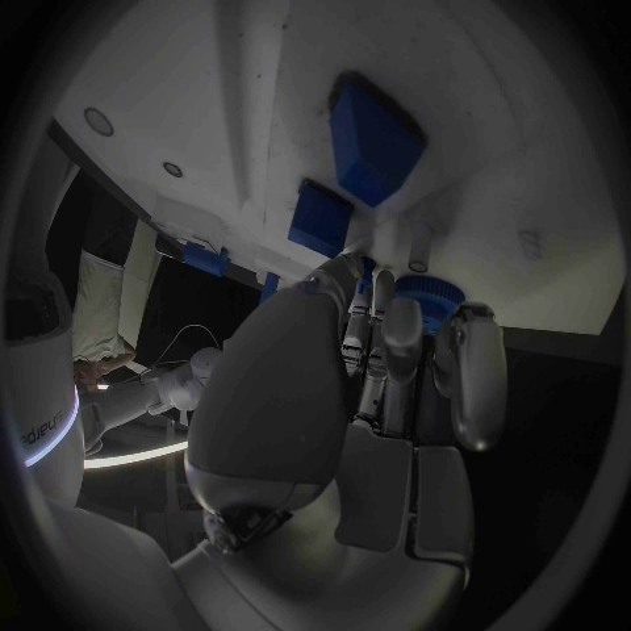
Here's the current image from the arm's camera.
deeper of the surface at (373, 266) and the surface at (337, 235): the surface at (373, 266)
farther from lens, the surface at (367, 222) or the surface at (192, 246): the surface at (192, 246)
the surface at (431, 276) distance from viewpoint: 103 mm
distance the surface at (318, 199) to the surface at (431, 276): 87 mm
